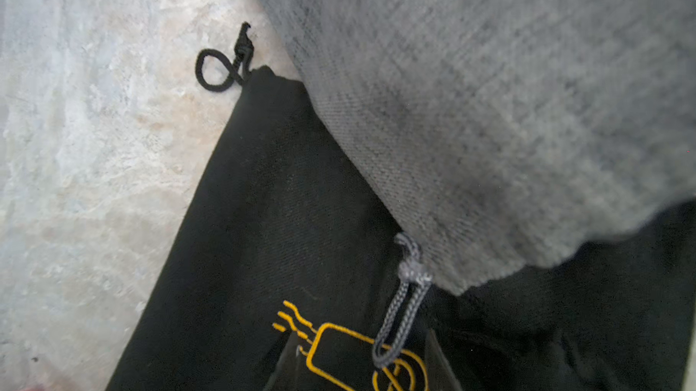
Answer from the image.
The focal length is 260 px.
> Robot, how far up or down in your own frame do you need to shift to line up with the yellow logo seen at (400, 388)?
Down 23mm.
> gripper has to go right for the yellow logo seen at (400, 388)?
Yes.
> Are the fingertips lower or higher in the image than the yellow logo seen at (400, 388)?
Higher.
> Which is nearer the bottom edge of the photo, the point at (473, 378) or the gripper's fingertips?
The point at (473, 378).
